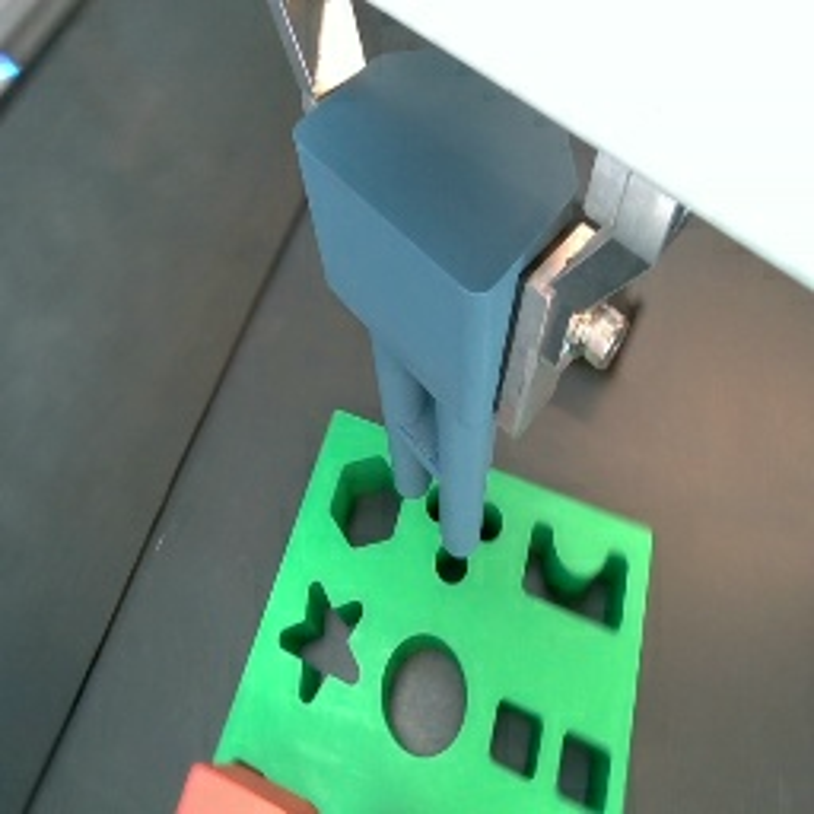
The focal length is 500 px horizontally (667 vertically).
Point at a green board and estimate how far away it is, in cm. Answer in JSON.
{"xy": [545, 621], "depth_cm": 31.1}
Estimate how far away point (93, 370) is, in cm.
38.5
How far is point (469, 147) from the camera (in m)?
0.127
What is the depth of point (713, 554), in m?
0.361
